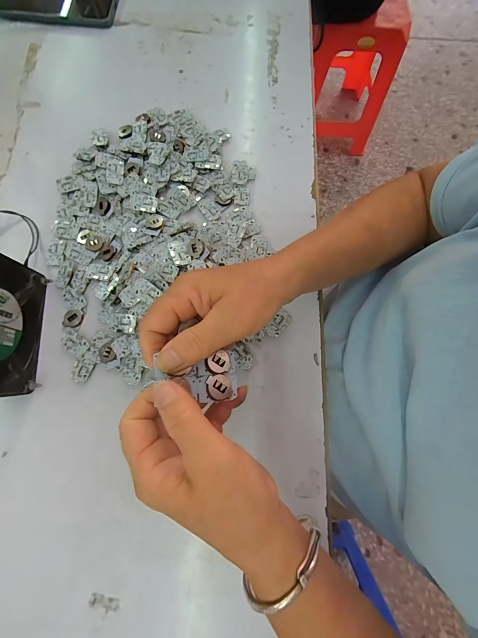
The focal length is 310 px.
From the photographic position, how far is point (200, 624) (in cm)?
28.7

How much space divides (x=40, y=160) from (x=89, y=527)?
39.2 cm

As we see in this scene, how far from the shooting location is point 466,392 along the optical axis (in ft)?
0.692

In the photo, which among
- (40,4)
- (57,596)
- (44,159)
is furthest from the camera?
(40,4)

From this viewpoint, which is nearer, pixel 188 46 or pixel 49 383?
pixel 49 383

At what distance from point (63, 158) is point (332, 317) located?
365 millimetres

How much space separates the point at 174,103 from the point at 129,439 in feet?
1.265

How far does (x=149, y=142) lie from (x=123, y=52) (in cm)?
15.9

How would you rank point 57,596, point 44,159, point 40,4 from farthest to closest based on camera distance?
point 40,4 → point 44,159 → point 57,596

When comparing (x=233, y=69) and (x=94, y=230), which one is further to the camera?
(x=233, y=69)

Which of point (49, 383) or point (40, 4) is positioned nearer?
point (49, 383)

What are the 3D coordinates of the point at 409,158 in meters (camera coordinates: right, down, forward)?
(0.757, -0.713, 1.274)

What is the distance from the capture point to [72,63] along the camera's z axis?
37.8 centimetres

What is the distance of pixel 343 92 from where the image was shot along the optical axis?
1263 mm

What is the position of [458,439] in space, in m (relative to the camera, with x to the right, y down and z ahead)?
(0.146, 0.079, 0.211)

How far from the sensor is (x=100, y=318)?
321mm

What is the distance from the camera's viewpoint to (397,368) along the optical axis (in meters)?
0.270

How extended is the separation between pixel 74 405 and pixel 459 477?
0.319 meters

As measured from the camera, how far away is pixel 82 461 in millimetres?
306

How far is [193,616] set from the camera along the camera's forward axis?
0.288m

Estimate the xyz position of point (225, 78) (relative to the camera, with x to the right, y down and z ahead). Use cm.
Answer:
(-1.8, -31.8, 37.4)

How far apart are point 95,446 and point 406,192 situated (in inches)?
15.05

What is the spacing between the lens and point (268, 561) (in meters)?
0.182
